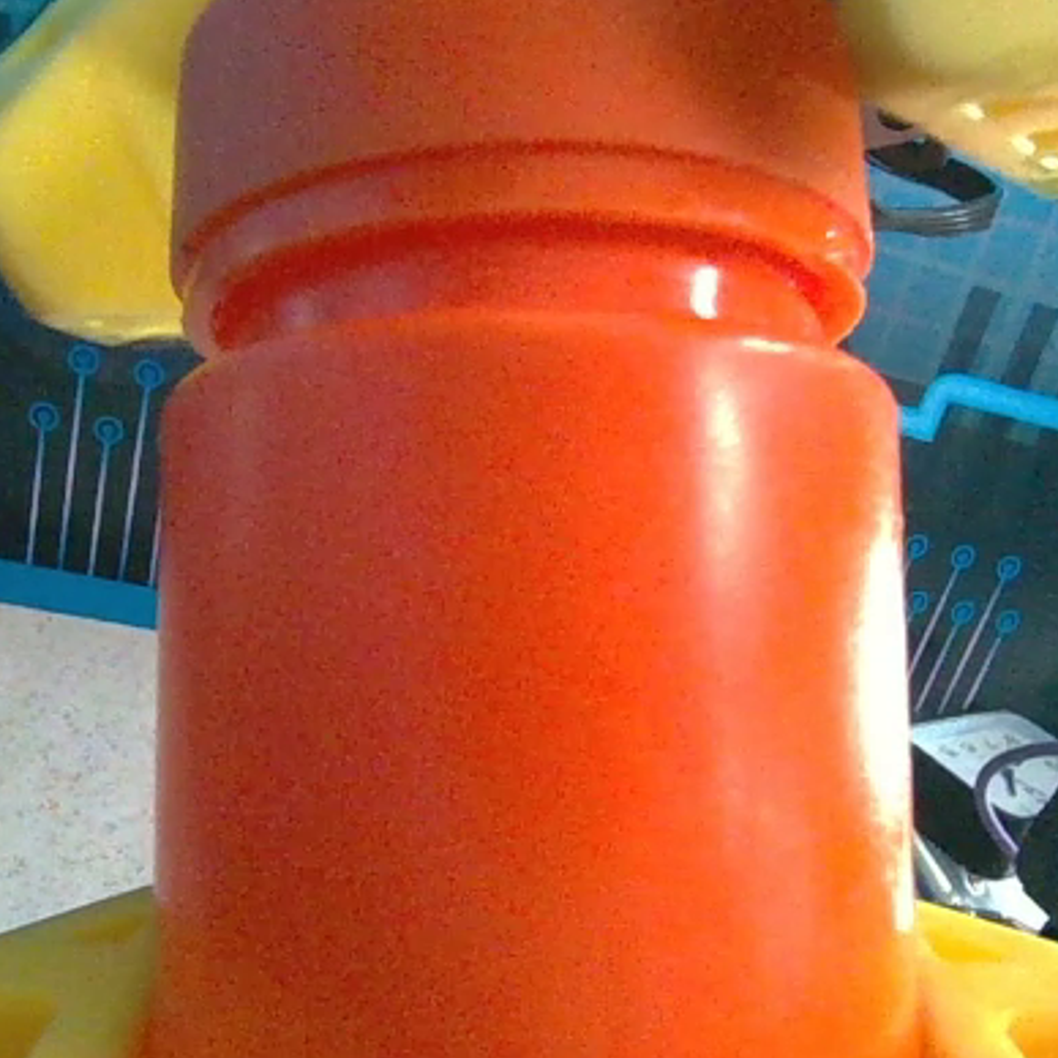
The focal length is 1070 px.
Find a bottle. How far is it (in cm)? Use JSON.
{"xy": [522, 672], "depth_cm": 5.3}
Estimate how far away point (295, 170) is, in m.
0.06
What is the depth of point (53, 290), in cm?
9.9
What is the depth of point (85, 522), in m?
0.65
